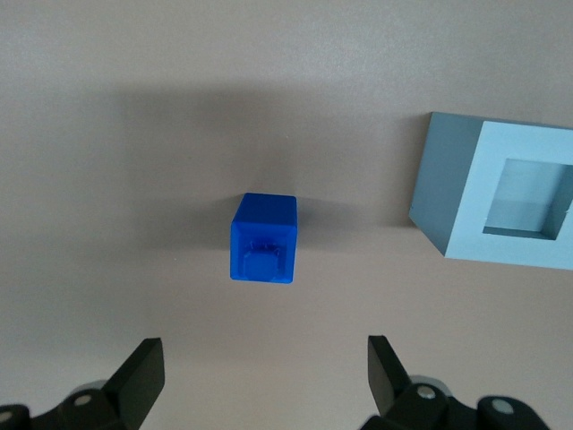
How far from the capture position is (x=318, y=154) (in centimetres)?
28.7

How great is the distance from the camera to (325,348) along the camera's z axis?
358 millimetres

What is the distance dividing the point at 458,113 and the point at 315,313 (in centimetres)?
22.1

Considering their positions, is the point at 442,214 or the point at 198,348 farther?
the point at 198,348

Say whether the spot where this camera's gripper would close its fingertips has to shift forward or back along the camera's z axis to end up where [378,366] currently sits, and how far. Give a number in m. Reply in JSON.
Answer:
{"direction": "back", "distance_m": 0.037}

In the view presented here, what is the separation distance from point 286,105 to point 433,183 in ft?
0.42

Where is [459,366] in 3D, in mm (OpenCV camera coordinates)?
(181, 162, 366)

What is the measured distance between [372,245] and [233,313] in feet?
0.50

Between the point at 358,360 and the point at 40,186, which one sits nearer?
the point at 40,186

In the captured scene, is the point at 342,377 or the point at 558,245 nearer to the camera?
the point at 558,245

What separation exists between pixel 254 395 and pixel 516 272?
298 mm

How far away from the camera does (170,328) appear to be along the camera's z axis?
1.147 feet

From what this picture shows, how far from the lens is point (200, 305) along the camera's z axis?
340 mm

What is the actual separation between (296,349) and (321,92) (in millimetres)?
253

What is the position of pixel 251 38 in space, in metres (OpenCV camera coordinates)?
(-0.029, -0.132, 0.257)

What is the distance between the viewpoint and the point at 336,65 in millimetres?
263

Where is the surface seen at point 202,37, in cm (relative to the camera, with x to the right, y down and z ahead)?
(-6.6, -13.4, 25.7)

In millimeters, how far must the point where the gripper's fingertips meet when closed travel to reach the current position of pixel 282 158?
168

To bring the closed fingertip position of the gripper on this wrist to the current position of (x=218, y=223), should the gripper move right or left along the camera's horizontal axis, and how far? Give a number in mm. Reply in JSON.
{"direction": "left", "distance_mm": 54}

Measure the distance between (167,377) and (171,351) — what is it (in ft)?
0.12

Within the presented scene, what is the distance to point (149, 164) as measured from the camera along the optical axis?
0.29 metres

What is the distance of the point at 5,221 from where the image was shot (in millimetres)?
308

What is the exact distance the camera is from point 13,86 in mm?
268

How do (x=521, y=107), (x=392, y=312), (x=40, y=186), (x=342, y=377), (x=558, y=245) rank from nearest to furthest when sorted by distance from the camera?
1. (x=558, y=245)
2. (x=521, y=107)
3. (x=40, y=186)
4. (x=392, y=312)
5. (x=342, y=377)

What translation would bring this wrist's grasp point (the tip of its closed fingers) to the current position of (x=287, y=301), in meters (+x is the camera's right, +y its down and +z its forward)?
(0.007, 0.031, 0.183)

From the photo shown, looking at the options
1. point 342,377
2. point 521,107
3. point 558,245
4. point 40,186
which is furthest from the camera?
point 342,377

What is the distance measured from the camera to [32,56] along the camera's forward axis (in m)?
0.26
